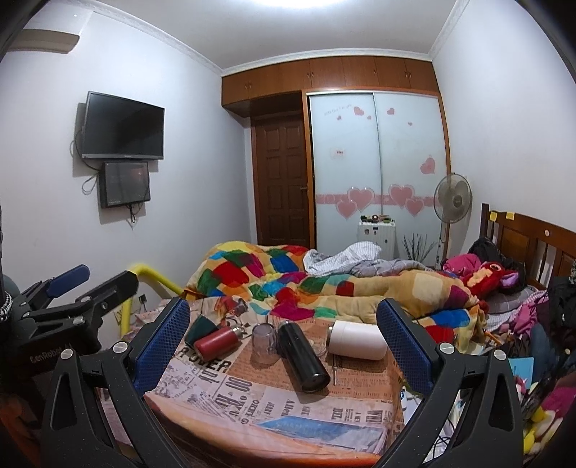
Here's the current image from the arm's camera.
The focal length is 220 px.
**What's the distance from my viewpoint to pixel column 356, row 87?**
1.86 metres

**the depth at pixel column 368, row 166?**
2.08 metres

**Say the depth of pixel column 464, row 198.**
1.37 metres

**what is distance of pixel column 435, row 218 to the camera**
1.93 metres

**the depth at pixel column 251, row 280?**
1.05 metres

